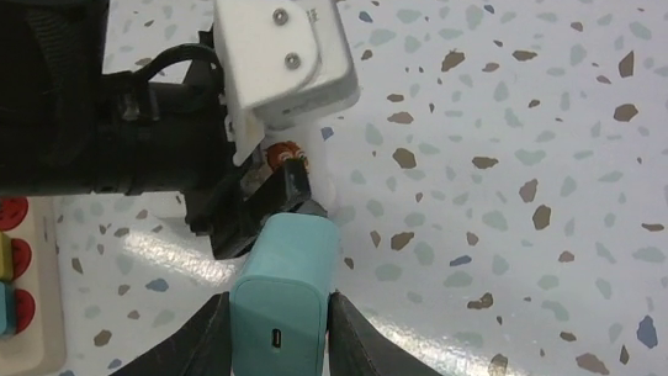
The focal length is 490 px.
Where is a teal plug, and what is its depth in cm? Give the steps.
Location: (286, 300)
Edge pixels: (229, 295), (327, 309)
Span in the image = √((327 - 229)² + (309 - 295)²) = 99 px
Physical span ≈ 2.7 cm
Depth = focal length · physical span / span in the image = 490 · 2.7 / 99 = 13.4 cm
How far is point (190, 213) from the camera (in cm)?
28.8
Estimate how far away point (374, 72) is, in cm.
42.7
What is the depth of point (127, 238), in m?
0.415
